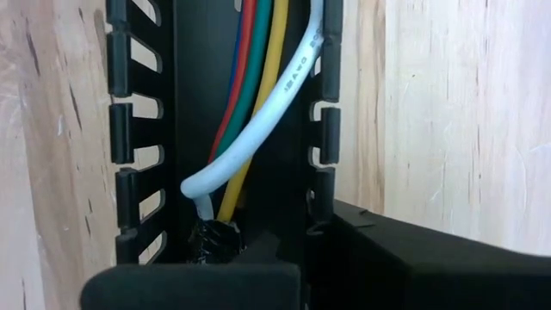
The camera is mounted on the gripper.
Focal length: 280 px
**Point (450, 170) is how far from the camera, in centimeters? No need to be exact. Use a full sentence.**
The estimated depth of point (450, 170) from the camera is 11 cm.

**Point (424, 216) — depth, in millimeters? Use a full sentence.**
Point (424, 216) has a depth from the camera of 110 mm.

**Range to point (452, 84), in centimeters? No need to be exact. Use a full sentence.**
The camera is separated from point (452, 84) by 10 cm.

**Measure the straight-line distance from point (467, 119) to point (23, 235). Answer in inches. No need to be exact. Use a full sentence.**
distance from point (467, 119) to point (23, 235) is roughly 7 in

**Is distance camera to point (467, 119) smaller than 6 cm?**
No.

